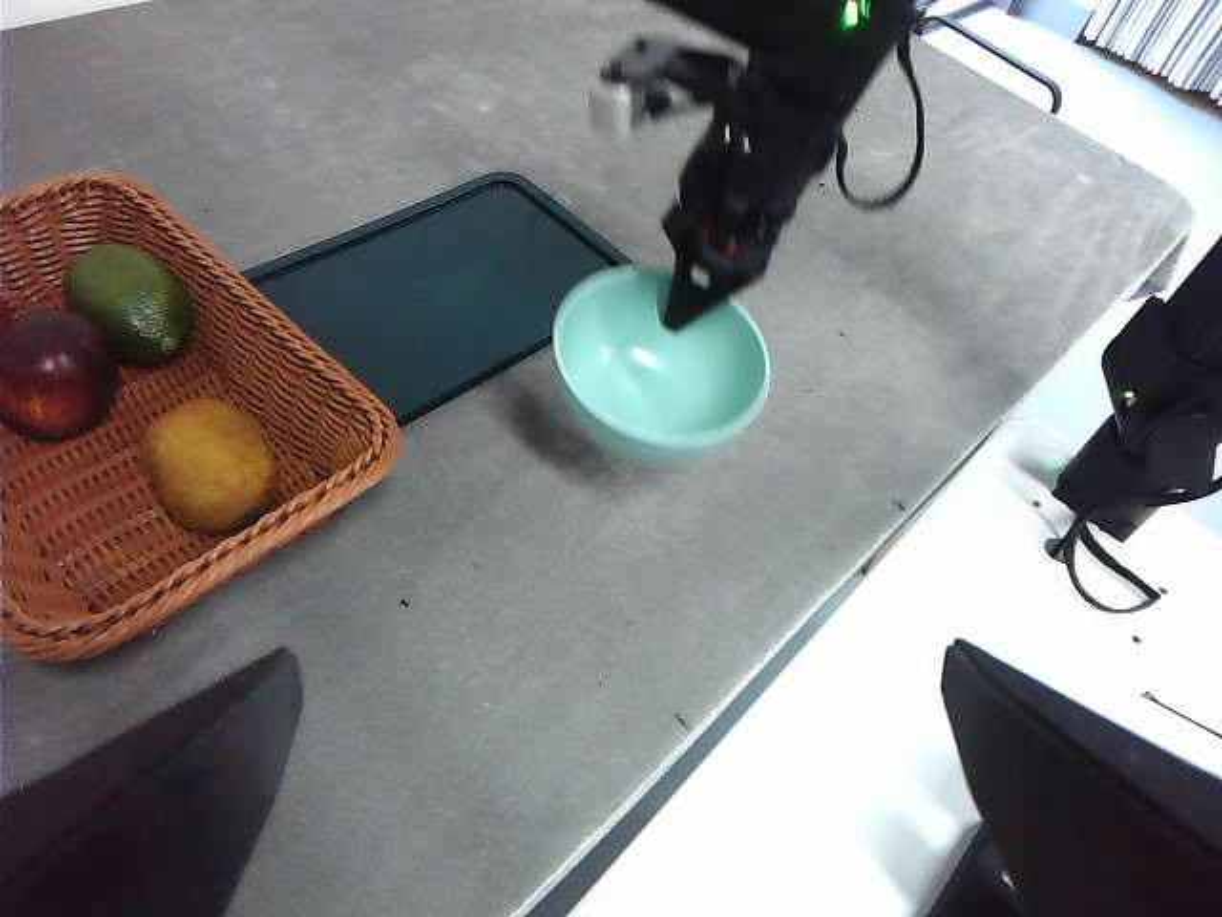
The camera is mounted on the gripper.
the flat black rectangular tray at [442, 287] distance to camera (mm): 612
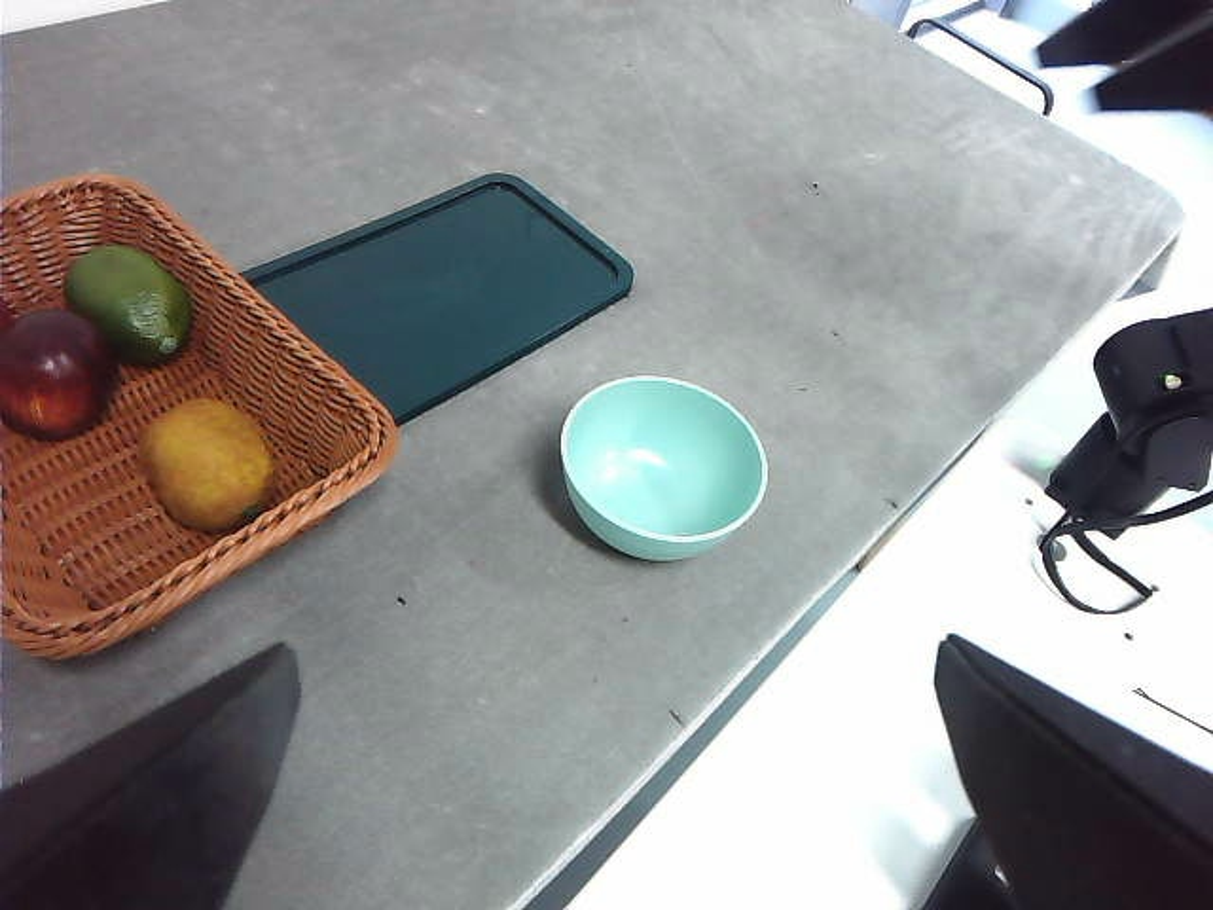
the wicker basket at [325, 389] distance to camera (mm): 465
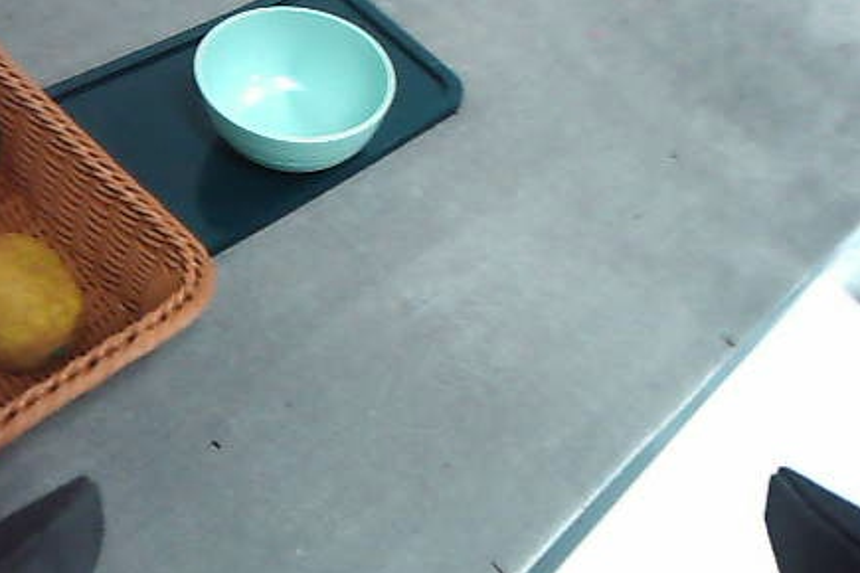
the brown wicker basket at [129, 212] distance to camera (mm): 463
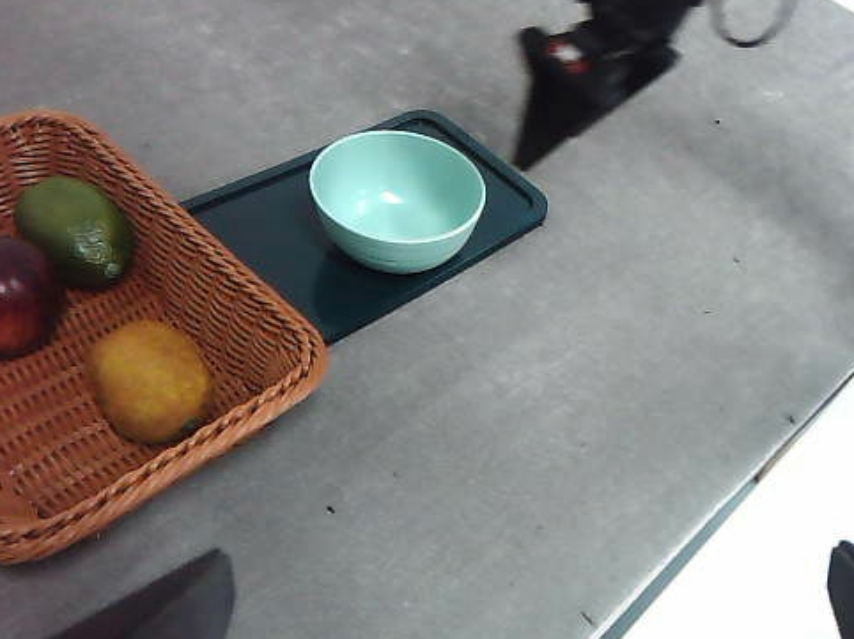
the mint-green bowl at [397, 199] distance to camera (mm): 619
